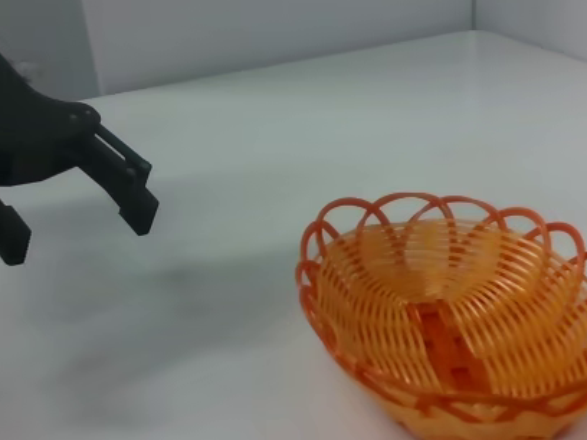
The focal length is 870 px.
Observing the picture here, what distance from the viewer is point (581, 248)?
375 mm

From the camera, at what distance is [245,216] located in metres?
0.551

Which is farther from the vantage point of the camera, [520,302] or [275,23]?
[275,23]

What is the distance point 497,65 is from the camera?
31.88 inches

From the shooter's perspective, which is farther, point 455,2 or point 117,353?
point 455,2

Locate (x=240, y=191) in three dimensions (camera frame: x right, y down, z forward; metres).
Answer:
(-0.036, -0.019, 0.589)

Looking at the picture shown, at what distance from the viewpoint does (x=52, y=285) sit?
48.5cm

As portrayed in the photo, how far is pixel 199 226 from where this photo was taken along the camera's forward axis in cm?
54.3

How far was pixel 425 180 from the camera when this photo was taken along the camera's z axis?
57.6cm

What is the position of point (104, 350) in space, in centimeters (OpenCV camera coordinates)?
(-9.2, 6.3, 41.8)

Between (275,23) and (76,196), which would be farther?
(275,23)

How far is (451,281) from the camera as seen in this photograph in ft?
1.374

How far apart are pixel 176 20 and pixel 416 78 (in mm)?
243

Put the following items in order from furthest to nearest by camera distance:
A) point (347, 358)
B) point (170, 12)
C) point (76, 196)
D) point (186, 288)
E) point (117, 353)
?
point (170, 12) → point (76, 196) → point (186, 288) → point (117, 353) → point (347, 358)

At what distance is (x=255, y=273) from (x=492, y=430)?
8.03 inches

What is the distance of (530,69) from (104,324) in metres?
0.500

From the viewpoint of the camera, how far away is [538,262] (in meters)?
0.396

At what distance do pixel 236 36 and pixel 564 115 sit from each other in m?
0.352

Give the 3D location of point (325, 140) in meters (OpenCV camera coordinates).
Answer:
(0.025, -0.061, 0.669)

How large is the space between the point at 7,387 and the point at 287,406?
132mm

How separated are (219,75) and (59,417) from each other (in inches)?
22.08

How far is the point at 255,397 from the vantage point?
0.372 metres

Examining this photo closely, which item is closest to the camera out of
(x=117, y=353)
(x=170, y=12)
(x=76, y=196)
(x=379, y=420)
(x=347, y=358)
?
(x=347, y=358)
